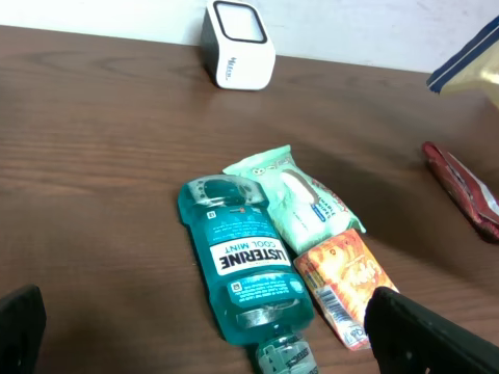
Q: Left or right: where is the blue mouthwash bottle at pixel column 259, row 296 relative to the jaws? Reply in plain English.
A: Right!
Q: How big is the sideways gap from the hand to the snack packet at pixel column 342, row 273, and which way in m? Reply in plain English.
A: That's 0.099 m to the right.
Q: How far is the snack packet at pixel column 342, row 273 from me, looking through this camera in m? Reply in plain English.
A: 0.237 m or so.
Q: How far forward along the gripper's axis does the blue mouthwash bottle at pixel column 259, row 296 sit relative to the gripper's fingertips in m? Reply in plain English.
A: 0.089 m or so.
